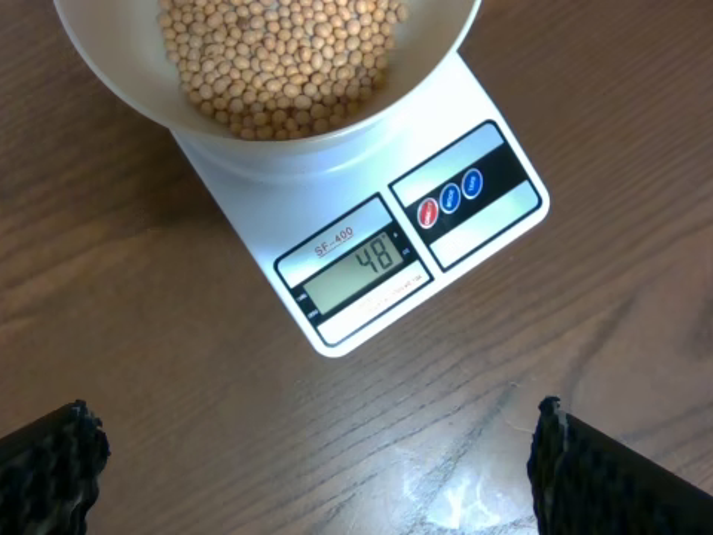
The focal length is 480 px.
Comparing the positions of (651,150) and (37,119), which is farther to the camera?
(651,150)

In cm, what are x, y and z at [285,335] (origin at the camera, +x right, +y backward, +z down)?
(-4.0, -26.6, 3.7)

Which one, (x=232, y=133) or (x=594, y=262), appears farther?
(x=594, y=262)

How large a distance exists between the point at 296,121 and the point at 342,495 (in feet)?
0.650

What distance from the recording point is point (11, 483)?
0.229ft

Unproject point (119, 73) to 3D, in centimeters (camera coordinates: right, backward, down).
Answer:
(-9.3, -18.1, -7.6)

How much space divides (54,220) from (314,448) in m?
0.194

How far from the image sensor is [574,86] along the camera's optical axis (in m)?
0.290

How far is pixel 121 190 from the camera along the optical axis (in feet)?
0.868

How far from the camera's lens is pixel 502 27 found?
11.38 inches

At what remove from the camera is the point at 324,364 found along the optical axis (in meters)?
0.267

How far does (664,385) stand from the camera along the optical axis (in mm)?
282

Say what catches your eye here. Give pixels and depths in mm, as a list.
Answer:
- scale [474,223]: 262 mm

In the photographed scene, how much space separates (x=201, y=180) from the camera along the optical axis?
26.9cm

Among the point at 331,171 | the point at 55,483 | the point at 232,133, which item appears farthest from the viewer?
the point at 331,171

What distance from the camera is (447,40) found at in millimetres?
185

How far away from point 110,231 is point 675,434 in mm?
336

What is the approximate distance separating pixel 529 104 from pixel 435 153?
0.074 meters
